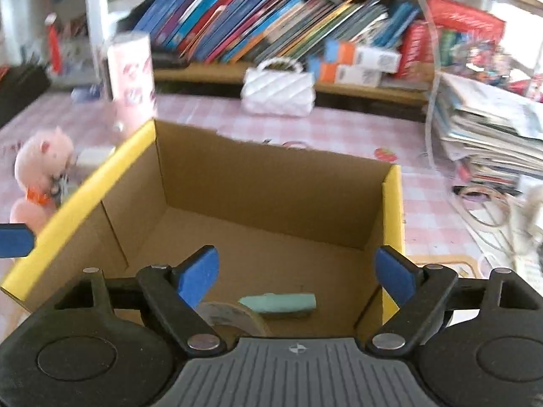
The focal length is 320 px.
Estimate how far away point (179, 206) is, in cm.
34.5
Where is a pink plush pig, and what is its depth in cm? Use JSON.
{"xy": [44, 166], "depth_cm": 29.3}
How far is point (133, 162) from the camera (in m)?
0.261
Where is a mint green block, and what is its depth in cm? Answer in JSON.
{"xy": [279, 303], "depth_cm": 25.5}
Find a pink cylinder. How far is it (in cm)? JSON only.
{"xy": [132, 84], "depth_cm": 38.0}
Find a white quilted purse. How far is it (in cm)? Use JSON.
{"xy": [279, 92], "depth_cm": 51.5}
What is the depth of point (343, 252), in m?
0.324
